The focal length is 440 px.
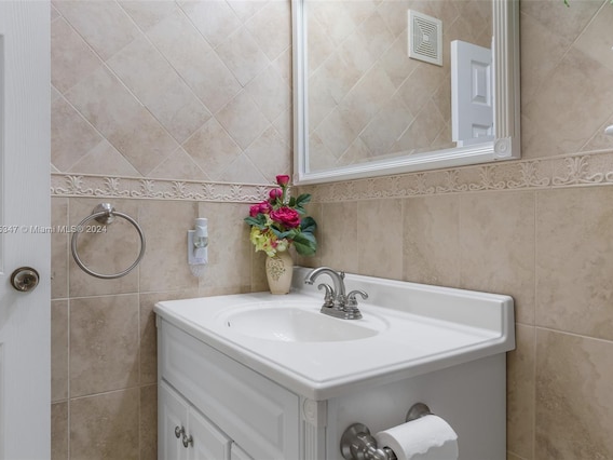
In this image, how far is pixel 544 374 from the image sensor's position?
951 mm

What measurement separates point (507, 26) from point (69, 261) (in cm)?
134

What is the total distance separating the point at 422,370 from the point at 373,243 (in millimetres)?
600

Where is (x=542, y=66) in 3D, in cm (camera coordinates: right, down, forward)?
(53, -37, 97)

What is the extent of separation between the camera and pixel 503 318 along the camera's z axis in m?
0.98

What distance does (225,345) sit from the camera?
3.17ft

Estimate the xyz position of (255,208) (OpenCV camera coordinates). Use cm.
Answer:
(-19, -8, 159)

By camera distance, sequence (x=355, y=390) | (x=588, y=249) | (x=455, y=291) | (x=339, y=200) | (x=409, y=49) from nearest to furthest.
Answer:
(x=355, y=390) < (x=588, y=249) < (x=455, y=291) < (x=409, y=49) < (x=339, y=200)

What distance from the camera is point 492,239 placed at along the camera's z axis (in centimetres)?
105

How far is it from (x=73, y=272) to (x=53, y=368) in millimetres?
285

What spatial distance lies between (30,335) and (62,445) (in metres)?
0.39

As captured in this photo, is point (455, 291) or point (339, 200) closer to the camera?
point (455, 291)

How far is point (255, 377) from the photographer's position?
2.93ft

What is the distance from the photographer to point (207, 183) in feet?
5.07

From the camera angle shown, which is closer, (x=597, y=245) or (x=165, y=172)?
(x=597, y=245)

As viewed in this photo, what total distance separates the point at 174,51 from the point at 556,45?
115 centimetres

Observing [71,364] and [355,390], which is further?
[71,364]

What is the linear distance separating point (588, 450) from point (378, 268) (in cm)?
69

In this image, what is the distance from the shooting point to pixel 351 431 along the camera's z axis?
77 centimetres

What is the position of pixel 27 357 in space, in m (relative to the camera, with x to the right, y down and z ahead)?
(-0.74, 0.34, 1.17)

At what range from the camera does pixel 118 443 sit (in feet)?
4.60

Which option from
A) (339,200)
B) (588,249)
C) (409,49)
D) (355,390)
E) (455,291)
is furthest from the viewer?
(339,200)

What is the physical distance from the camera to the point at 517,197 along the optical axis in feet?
3.30
